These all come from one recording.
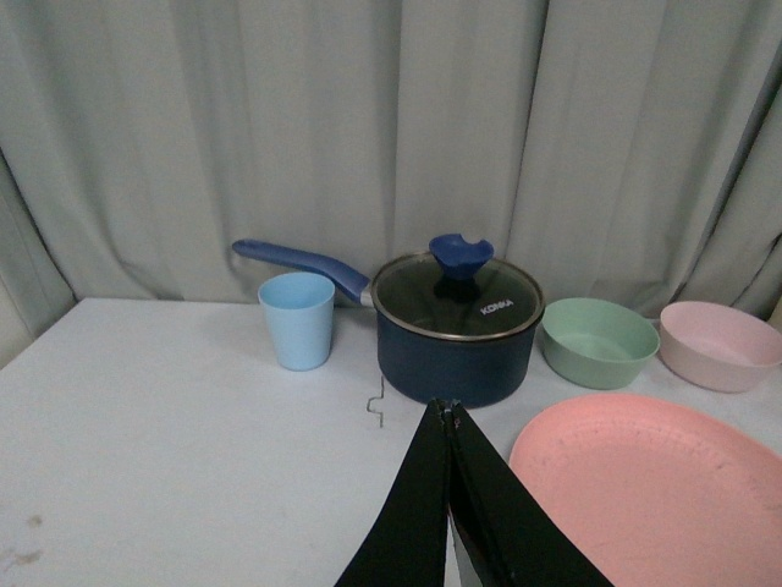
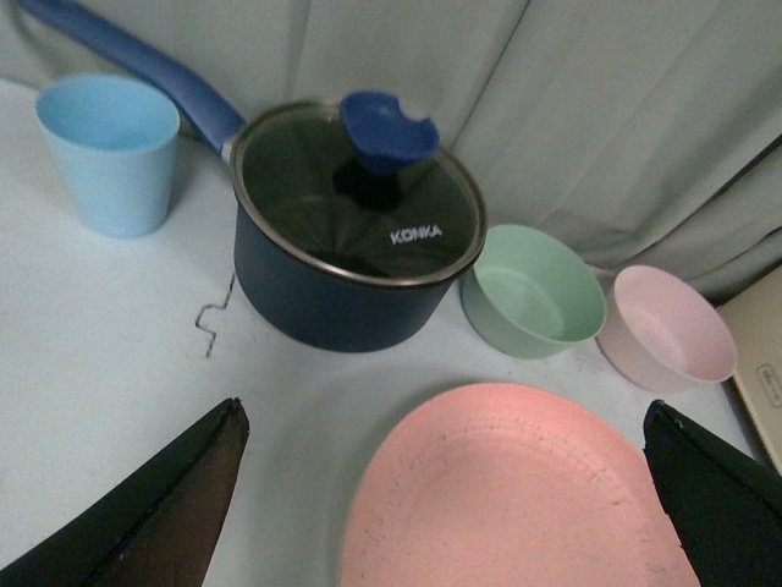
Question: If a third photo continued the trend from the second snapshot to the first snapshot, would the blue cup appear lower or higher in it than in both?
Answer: Lower

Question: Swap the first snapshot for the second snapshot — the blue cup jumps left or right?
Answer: Left

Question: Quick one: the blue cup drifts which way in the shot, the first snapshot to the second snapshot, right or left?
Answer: Left

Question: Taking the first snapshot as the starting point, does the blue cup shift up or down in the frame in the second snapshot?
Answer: Up

